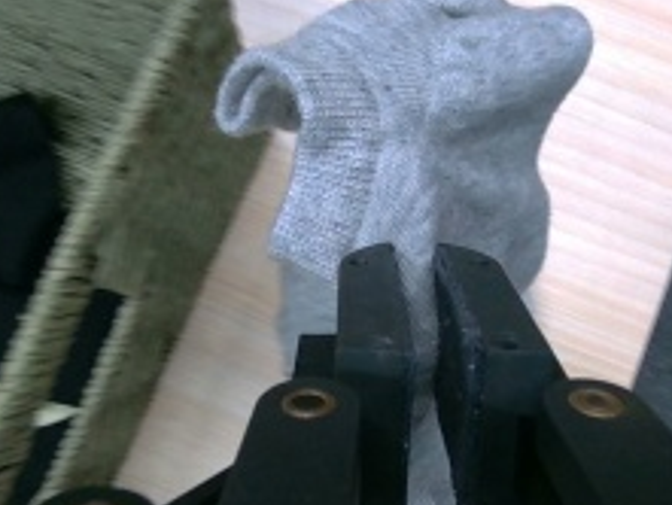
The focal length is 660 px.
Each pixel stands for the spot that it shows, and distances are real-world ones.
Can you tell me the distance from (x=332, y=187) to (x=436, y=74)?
24 mm

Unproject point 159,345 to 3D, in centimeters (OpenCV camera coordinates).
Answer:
(-6.7, 3.5, 25.4)

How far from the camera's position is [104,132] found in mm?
289

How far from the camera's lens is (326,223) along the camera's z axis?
110mm

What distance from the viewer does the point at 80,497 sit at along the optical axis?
2.35 inches

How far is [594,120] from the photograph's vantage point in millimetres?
280

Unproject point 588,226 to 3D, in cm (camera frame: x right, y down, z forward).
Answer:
(10.7, -1.1, 27.6)

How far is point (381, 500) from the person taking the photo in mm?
78

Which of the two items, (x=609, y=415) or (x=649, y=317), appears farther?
(x=649, y=317)

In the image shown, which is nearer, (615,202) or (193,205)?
(193,205)

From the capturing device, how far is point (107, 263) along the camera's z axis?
0.183 metres

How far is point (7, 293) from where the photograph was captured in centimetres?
25.9

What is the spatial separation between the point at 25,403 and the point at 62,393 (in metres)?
0.093

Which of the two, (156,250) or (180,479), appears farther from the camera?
(180,479)

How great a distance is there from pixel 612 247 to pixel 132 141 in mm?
200

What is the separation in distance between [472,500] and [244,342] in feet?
0.680

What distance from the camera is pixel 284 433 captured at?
6.7cm

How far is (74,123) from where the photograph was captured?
0.290 m

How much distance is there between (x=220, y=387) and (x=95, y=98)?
0.448 feet

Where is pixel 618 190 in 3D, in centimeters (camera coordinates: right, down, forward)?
(12.0, -2.6, 27.7)

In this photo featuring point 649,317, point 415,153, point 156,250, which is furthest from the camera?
point 649,317

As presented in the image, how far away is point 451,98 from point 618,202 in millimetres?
203

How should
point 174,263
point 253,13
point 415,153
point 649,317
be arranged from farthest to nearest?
point 253,13
point 649,317
point 174,263
point 415,153
